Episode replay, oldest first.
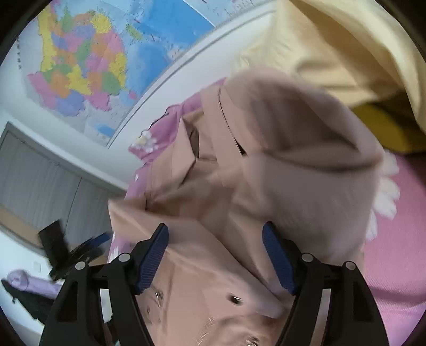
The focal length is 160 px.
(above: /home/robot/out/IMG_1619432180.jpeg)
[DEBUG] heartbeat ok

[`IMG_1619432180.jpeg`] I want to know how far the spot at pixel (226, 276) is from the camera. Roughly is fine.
approx. 10cm
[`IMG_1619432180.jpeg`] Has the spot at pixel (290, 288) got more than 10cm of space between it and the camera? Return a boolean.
false
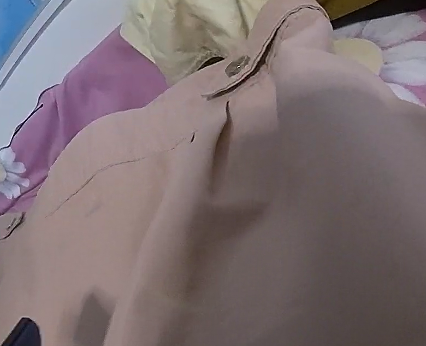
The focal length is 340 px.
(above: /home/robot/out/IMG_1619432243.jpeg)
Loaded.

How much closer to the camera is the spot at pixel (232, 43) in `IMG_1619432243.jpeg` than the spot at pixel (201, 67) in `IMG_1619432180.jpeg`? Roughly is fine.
11cm
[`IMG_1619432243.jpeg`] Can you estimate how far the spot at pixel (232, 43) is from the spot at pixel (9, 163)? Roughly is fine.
approx. 48cm
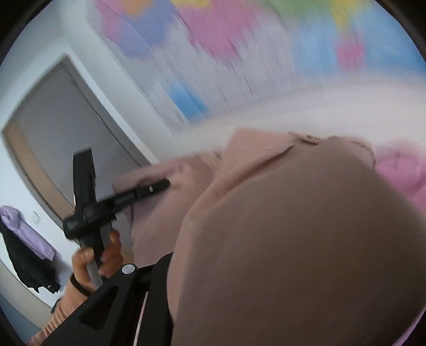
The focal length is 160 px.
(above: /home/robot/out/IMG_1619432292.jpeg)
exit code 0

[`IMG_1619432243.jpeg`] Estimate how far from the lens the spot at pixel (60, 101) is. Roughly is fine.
approx. 44cm
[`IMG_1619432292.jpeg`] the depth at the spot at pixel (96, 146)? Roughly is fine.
approx. 89cm
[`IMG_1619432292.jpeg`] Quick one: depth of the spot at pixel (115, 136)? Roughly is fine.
approx. 95cm
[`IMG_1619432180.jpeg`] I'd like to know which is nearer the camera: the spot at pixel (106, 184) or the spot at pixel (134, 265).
the spot at pixel (134, 265)
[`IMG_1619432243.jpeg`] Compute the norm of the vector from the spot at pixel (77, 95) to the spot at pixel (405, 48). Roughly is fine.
approx. 41cm
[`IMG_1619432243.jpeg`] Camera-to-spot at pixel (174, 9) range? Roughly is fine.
approx. 18cm
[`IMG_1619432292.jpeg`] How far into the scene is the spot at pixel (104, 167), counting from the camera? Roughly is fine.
approx. 95cm
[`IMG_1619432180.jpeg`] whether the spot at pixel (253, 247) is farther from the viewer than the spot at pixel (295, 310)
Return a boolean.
true
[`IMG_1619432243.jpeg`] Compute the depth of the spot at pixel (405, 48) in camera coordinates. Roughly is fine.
approx. 15cm
